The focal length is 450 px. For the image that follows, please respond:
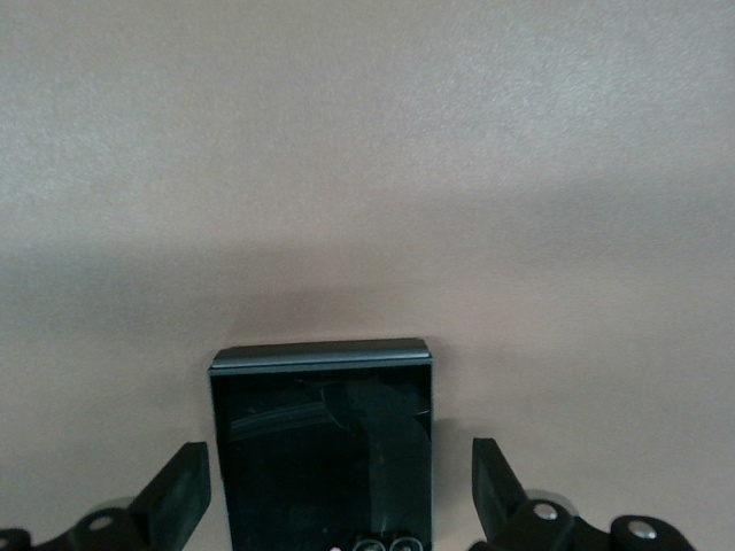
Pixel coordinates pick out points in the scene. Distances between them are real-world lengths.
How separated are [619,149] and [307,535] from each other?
0.557 feet

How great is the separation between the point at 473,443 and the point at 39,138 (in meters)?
0.167

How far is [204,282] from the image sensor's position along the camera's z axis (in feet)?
0.486

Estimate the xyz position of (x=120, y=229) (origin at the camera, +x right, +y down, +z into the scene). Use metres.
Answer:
(-0.081, -0.017, 0.143)

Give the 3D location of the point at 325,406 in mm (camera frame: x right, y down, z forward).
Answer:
(-15, 41, 145)

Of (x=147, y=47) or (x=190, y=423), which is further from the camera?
(x=190, y=423)

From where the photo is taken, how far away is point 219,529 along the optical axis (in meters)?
0.167

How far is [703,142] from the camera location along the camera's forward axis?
0.150m

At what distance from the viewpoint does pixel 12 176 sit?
5.41 inches

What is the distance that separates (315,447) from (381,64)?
125 mm

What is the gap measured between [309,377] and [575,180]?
0.361 feet

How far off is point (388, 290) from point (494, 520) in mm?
75

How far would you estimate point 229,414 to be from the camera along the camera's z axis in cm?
14.3

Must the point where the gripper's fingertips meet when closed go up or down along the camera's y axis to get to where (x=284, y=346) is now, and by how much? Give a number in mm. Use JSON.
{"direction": "up", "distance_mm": 40}

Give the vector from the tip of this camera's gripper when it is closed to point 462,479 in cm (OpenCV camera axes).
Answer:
(4.5, 1.4, 0.6)

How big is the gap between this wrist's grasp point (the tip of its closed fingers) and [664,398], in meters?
0.123

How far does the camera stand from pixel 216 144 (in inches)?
5.50

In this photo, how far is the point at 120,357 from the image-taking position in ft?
0.496

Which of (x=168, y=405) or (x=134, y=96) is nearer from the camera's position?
(x=134, y=96)

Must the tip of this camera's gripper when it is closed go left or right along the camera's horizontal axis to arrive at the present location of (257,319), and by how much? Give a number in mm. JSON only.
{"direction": "left", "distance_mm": 28}

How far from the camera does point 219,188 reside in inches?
5.61

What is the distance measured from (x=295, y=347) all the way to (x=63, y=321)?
78 mm

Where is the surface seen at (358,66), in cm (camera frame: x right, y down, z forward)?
(-0.4, -6.7, 13.8)

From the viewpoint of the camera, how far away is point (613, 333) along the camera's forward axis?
16.1 cm
